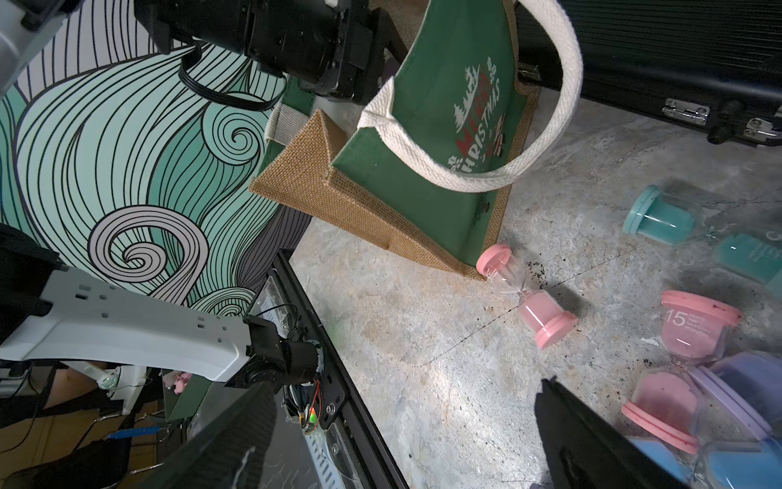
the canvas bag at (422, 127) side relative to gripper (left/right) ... right
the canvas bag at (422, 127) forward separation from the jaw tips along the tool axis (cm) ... 15.3
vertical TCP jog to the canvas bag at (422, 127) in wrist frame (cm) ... up: 6.8
